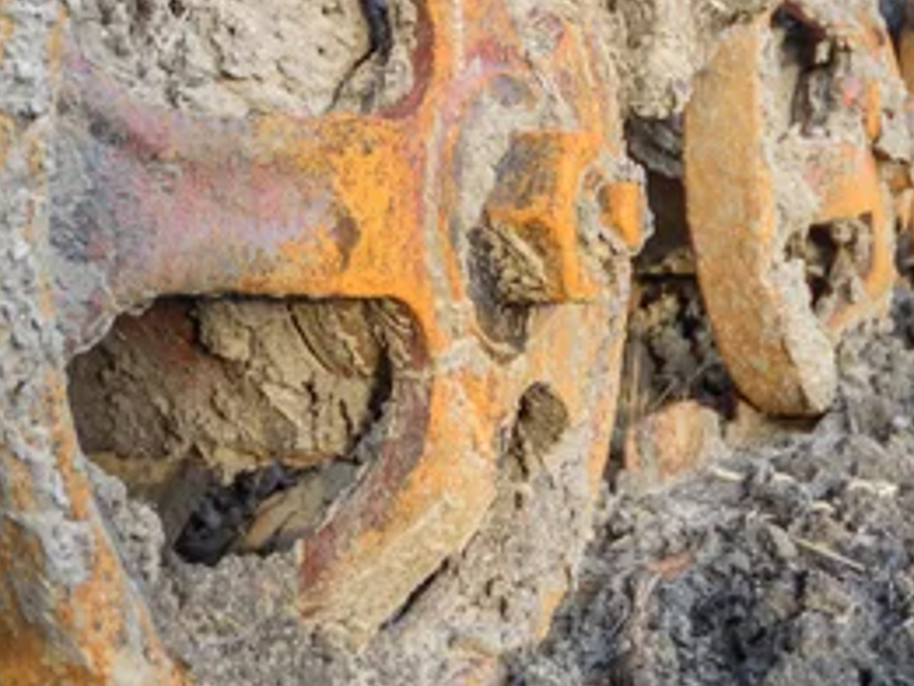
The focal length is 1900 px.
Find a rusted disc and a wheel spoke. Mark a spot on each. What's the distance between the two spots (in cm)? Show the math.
Rusted disc: pixel (239, 222), depth ≈ 88.1 cm
Wheel spoke: pixel (222, 204), depth ≈ 87.4 cm
Gap across the image ≈ 1.1 cm
Depth gap = 88.1 − 87.4 = 0.7 cm
Straight-line distance = √(gap across the image² + depth gap²) = √(1.1² + 0.7²) = 1.3 cm
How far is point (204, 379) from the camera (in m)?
1.054
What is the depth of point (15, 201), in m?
0.751
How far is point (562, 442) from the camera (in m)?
1.137
